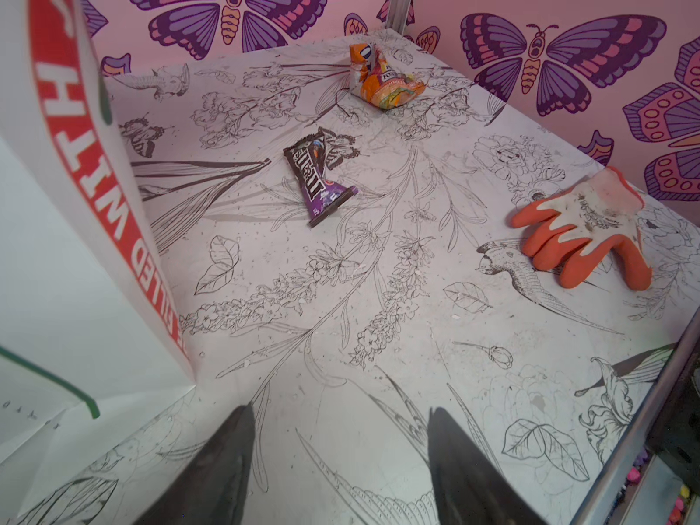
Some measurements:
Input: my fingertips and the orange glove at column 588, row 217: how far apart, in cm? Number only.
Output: 41.8
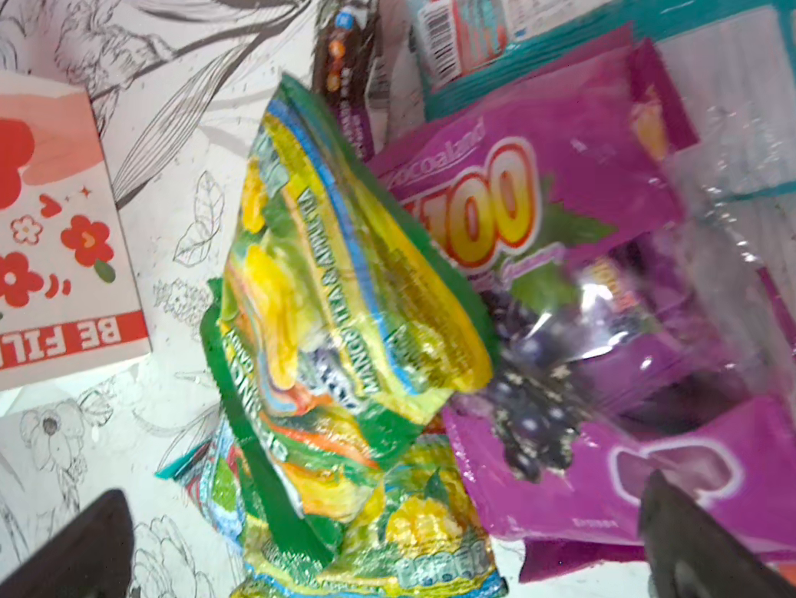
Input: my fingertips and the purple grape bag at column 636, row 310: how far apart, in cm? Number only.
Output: 8.7
